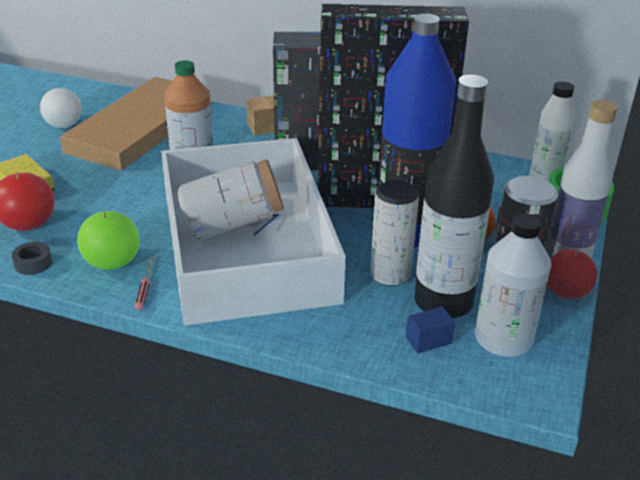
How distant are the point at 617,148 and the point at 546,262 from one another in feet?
2.062

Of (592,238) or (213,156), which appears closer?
(592,238)

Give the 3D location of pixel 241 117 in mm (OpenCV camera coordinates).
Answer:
(-138, -216, 1432)

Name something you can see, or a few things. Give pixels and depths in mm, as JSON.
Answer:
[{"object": "can", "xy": [394, 232], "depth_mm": 1003}]

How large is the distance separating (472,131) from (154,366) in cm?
115.9

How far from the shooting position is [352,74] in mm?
1081

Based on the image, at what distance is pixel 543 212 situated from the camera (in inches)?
39.86

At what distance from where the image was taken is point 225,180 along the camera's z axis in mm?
1077

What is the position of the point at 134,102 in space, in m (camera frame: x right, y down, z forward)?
(-0.320, -0.237, 1.404)

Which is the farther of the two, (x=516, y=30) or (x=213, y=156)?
(x=516, y=30)

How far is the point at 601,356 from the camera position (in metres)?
1.874

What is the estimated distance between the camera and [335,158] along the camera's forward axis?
1.156 meters

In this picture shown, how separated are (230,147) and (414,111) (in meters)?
0.315

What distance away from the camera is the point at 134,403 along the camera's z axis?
68.34 inches

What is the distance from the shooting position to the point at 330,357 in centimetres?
95.0

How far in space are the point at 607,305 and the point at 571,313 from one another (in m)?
1.080

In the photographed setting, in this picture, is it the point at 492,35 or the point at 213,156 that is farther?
the point at 492,35

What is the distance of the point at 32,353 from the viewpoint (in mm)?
1854
